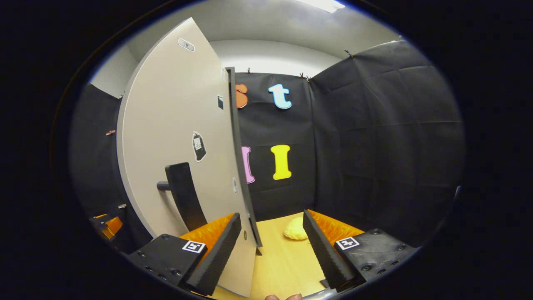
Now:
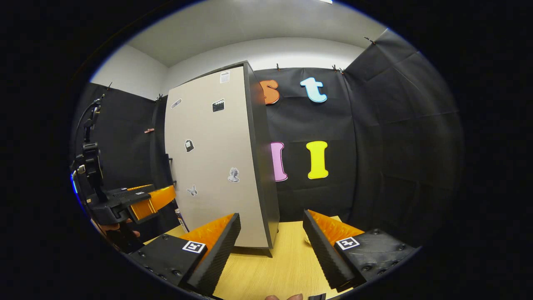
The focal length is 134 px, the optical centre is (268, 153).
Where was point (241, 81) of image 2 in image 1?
[227, 85]
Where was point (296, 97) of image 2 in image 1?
[263, 103]
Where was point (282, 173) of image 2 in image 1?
[250, 175]
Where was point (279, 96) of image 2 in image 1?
[247, 101]
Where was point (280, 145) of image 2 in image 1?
[247, 149]
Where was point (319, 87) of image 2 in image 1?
[285, 94]
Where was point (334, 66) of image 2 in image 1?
[301, 74]
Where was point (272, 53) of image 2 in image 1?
[245, 56]
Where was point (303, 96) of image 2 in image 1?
[270, 101]
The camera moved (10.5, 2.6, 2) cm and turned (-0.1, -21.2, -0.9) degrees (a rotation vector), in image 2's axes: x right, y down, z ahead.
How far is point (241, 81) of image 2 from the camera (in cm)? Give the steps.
Same point in image 1: (227, 85)
Lens distortion: too large to triangulate
Depth ≈ 37.2 cm
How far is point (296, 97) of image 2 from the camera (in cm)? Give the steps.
Same point in image 1: (263, 103)
Lens distortion: too large to triangulate
Depth ≈ 83.8 cm
